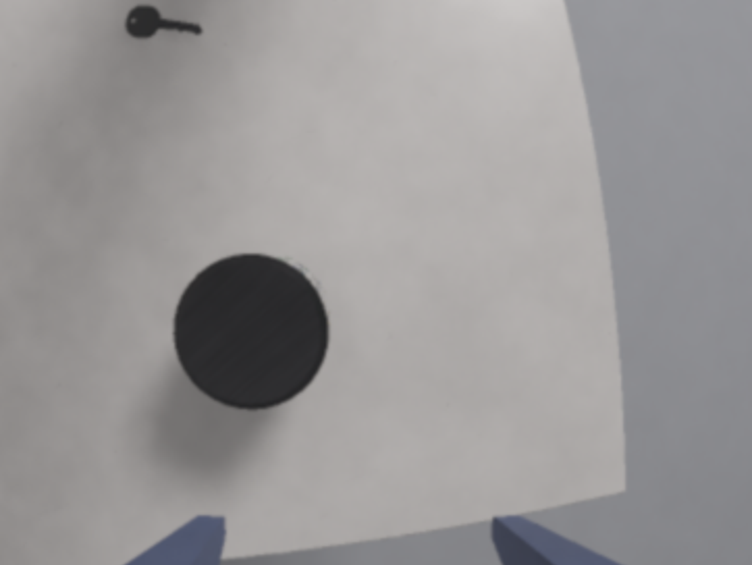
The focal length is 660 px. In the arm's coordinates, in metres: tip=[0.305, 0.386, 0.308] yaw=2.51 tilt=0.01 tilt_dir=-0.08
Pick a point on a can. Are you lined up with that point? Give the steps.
Can: pixel (252, 329)
Going straight down, the gripper lands at: (339, 357)
Offset right in the picture: about -0.043 m
Offset up in the picture: about 0.030 m
Picture right, in the arm's axes = (cos(yaw), sin(yaw)) = (cos(2.51), sin(2.51)) = (-0.807, 0.590)
Picture up, in the arm's axes = (-sin(yaw), cos(yaw)) = (-0.590, -0.807)
Move = offset right * picture right + offset up * picture up = -0.043 * (-0.807, 0.590) + 0.030 * (-0.590, -0.807) = (0.017, -0.050) m
Goal = tip + move = (0.305, 0.386) + (0.017, -0.050) = (0.322, 0.336) m
Length of the move = sqrt(0.017^2 + (-0.050)^2) = 0.053 m
Lined up (within 0.02 m)? 0.053 >= 0.02, so no
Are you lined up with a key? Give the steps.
Key: pixel (154, 21)
Going straight down, the gripper lands at: (339, 357)
Offset right in the picture: about -0.123 m
Offset up in the picture: about 0.217 m
Picture right, in the arm's axes = (cos(yaw), sin(yaw)) = (cos(2.51), sin(2.51)) = (-0.807, 0.590)
Picture up, in the arm's axes = (-sin(yaw), cos(yaw)) = (-0.590, -0.807)
Move = offset right * picture right + offset up * picture up = -0.123 * (-0.807, 0.590) + 0.217 * (-0.590, -0.807) = (-0.029, -0.248) m
Goal = tip + move = (0.305, 0.386) + (-0.029, -0.248) = (0.276, 0.138) m
Length of the move = sqrt((-0.029)^2 + (-0.248)^2) = 0.250 m
Lined up (within 0.02 m)? 0.250 >= 0.02, so no
